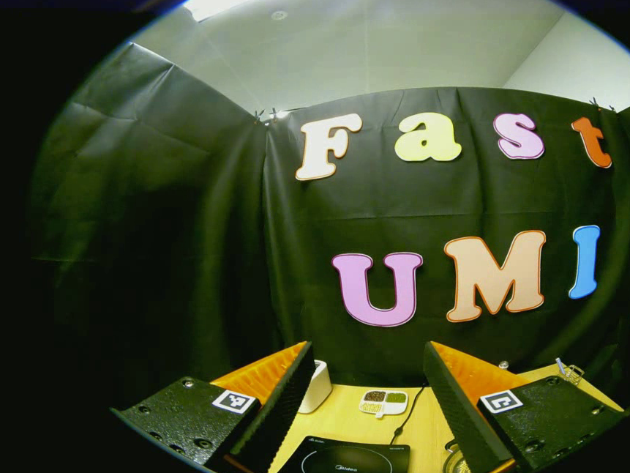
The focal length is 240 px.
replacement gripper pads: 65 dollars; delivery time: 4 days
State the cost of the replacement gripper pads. The replacement gripper pads cost 65 dollars.
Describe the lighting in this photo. The ceiling is brightly lit, while the left side and corners of the picture are very dark.
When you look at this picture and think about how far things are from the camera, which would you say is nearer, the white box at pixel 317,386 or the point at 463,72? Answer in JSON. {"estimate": "white box at pixel 317,386"}
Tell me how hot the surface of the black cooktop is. The photo can't show how hot the cooktop's surface is.
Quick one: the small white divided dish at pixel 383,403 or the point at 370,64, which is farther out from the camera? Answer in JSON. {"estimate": "point at 370,64"}
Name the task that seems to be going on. Possibly a cooking task
